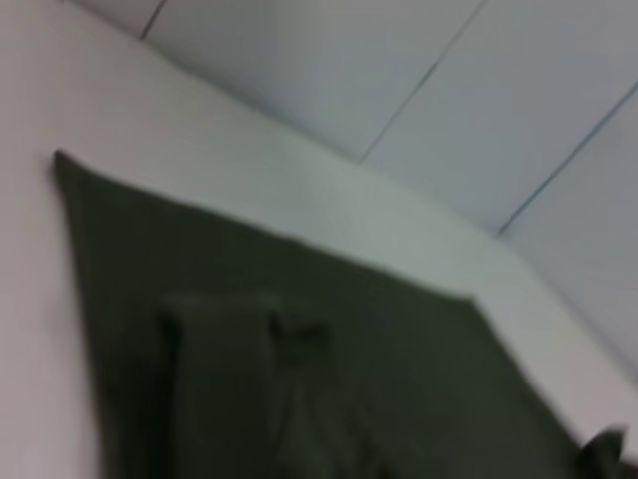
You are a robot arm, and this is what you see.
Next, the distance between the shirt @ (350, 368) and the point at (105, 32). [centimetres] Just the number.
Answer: 48
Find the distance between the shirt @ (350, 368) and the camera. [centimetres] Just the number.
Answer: 44
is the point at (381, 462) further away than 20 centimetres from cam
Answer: Yes.
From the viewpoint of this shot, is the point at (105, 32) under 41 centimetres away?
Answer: No.
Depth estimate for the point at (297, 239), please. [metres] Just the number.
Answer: 0.57
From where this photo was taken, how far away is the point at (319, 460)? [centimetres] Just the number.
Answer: 35
